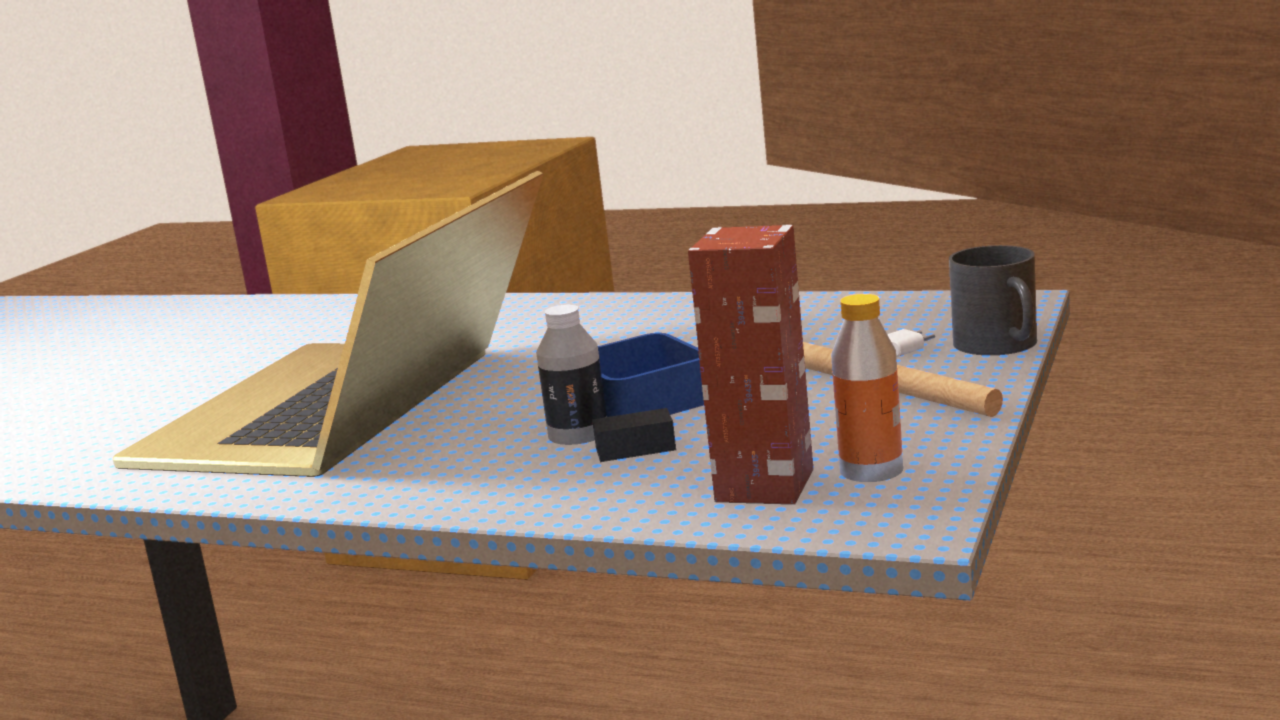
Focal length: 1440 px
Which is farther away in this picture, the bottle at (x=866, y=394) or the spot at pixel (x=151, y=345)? The spot at pixel (x=151, y=345).
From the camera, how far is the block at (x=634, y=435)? 1.2 metres.
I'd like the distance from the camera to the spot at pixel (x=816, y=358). 1.4 metres.
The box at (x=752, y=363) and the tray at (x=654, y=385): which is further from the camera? The tray.
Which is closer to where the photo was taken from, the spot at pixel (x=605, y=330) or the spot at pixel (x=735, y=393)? The spot at pixel (x=735, y=393).
